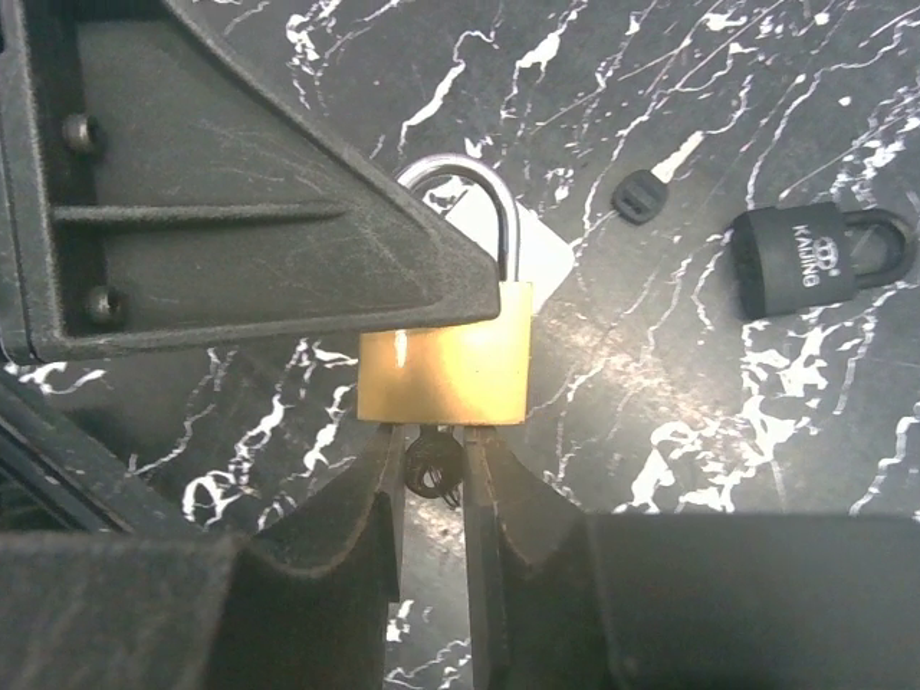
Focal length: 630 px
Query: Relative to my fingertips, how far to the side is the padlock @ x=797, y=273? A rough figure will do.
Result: Right by 0.19 m.
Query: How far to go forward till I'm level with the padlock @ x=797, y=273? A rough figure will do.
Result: 0.15 m.
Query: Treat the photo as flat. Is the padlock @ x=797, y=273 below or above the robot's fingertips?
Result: Above.
